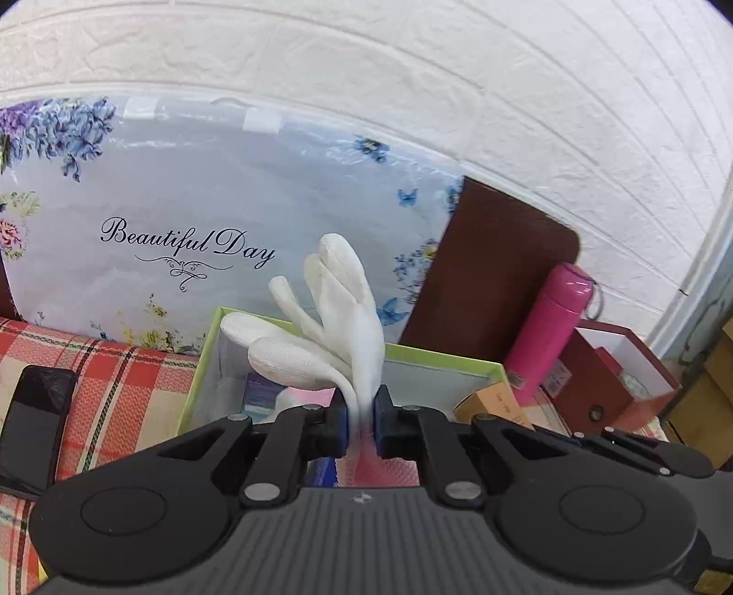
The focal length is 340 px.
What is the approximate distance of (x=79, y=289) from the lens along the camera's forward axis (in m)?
0.267

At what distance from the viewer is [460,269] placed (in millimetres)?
352

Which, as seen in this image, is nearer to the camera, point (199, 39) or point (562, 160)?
point (199, 39)

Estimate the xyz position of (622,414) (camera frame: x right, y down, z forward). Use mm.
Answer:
(336, 136, 329)

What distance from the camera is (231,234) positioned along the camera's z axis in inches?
10.93

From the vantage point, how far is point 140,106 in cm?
19.5

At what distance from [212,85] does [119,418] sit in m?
0.300

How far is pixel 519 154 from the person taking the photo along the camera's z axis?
0.307 metres

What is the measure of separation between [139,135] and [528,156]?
37.6 cm

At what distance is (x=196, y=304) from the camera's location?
0.311 meters

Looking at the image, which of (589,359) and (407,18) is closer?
(407,18)

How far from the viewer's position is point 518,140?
11.67 inches

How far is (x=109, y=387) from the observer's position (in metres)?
0.258

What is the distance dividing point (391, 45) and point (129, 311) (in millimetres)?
359

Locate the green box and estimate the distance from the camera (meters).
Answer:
[439, 359], 0.316 meters

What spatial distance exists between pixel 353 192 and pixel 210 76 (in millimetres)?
164

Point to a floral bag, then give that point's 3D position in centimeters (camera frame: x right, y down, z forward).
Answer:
(205, 219), at (-13.4, -7.7, 26.4)

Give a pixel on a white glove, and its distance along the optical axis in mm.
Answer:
(338,320), 160 mm

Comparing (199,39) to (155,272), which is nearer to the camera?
(199,39)

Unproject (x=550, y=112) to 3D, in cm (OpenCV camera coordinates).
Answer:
(20.3, -21.3, 28.0)
